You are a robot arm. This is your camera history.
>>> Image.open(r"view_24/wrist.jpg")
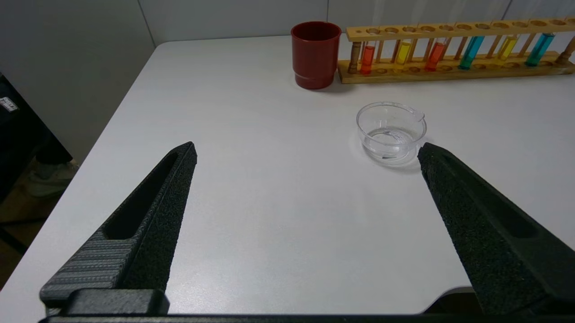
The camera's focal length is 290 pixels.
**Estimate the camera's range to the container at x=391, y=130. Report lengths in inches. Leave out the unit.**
16.4

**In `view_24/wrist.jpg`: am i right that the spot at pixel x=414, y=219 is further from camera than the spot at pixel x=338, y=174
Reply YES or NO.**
NO

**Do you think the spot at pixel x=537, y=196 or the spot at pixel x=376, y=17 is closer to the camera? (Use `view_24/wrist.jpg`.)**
spot at pixel x=537, y=196

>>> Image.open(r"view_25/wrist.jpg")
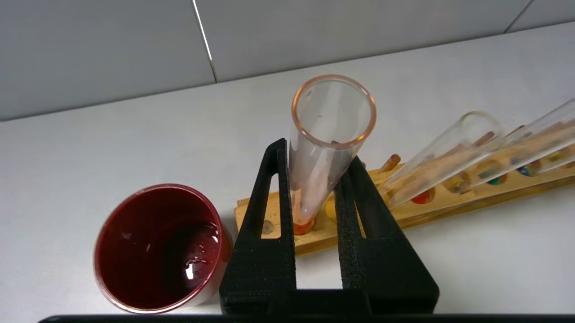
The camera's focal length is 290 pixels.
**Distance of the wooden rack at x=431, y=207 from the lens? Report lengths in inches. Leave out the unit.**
8.0

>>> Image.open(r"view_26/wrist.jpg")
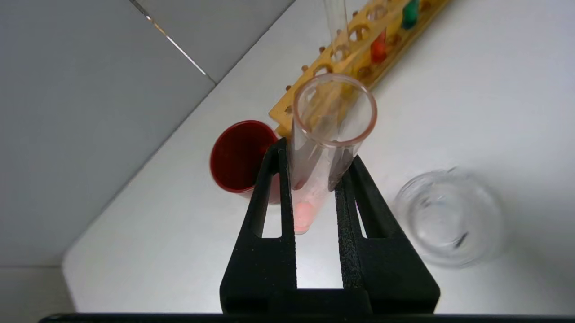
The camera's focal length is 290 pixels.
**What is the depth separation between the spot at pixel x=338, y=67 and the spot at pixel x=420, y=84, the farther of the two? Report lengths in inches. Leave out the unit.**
2.2

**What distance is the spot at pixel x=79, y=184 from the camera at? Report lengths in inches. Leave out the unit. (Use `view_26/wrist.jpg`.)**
16.9

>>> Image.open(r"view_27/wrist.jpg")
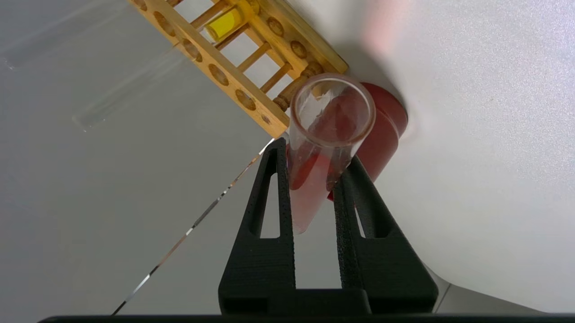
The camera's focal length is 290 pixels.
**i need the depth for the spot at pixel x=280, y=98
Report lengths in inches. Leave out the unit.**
9.8

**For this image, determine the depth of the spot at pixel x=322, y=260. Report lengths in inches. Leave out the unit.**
18.2

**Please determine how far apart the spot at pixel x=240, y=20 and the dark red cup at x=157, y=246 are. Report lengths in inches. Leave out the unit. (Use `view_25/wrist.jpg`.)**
9.0

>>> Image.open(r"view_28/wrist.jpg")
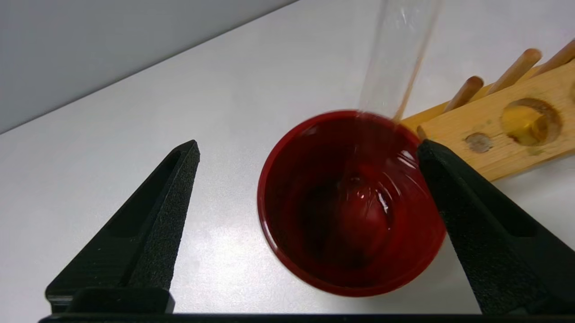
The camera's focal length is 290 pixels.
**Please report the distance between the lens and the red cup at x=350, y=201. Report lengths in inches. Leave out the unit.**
7.4

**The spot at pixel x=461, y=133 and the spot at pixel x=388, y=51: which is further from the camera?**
spot at pixel x=388, y=51

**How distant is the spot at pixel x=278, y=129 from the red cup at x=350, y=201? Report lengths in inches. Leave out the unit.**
3.5

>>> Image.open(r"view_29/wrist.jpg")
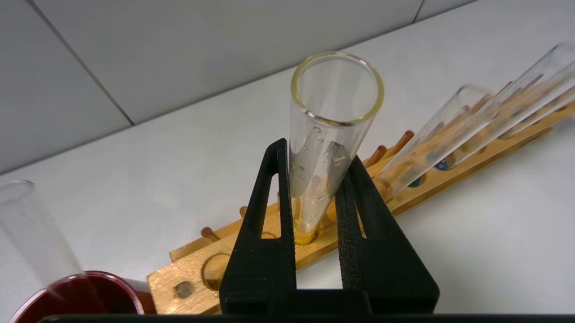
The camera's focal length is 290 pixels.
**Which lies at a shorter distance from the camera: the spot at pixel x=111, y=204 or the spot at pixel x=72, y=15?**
spot at pixel x=72, y=15

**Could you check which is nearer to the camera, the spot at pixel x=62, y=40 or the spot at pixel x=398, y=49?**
spot at pixel x=62, y=40

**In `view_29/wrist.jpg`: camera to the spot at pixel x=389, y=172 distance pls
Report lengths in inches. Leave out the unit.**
8.2

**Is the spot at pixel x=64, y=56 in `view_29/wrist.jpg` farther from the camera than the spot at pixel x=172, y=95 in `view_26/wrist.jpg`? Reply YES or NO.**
NO

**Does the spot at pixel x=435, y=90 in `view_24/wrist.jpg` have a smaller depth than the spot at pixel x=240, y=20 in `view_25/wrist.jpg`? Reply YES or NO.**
NO

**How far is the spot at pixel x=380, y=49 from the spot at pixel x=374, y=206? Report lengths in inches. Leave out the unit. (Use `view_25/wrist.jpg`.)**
13.1

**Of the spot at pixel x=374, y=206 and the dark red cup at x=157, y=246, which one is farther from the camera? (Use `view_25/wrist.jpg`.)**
dark red cup at x=157, y=246

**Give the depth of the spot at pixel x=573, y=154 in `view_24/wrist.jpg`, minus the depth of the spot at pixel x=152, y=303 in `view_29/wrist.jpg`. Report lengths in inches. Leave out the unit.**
6.8

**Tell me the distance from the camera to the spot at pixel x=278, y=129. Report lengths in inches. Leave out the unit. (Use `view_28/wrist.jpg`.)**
9.6

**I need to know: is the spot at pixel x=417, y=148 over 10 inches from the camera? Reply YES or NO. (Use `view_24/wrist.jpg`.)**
YES

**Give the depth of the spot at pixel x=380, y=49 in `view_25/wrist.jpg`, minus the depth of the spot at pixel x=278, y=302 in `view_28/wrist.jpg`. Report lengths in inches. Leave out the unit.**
6.4

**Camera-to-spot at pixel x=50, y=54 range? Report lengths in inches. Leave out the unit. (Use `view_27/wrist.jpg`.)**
15.7

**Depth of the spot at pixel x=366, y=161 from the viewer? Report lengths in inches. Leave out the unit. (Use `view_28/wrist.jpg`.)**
6.7

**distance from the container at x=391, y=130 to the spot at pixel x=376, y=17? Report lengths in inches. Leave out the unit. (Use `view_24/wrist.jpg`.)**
14.2

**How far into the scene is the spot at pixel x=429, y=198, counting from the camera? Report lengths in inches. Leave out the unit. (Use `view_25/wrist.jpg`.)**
8.0

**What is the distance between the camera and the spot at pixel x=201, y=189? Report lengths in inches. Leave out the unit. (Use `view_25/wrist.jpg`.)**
11.7

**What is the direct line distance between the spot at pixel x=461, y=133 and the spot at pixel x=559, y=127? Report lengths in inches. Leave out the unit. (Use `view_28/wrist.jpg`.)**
1.5

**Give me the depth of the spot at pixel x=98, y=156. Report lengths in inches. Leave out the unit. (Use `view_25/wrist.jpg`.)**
12.3

